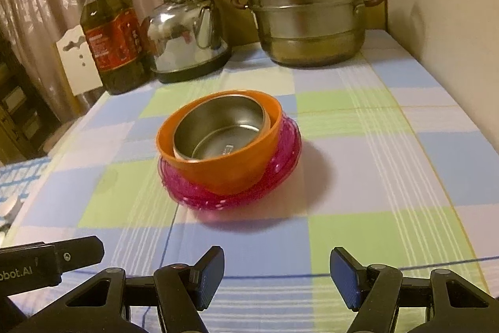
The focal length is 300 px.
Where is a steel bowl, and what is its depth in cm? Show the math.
Pixel: (219, 127)
Edge pixels: (173, 149), (261, 105)
Size in pixels = sqrt((261 - 173)^2 + (149 - 105)^2) = 98 px
Actual size: about 11.7 cm
Depth = focal length * actual size / size in pixels = 300 * 11.7 / 98 = 35.8 cm
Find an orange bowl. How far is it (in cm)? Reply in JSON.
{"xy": [226, 175], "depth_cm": 30.5}
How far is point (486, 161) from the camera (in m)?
0.341
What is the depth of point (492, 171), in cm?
32.6
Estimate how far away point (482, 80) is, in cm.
36.6
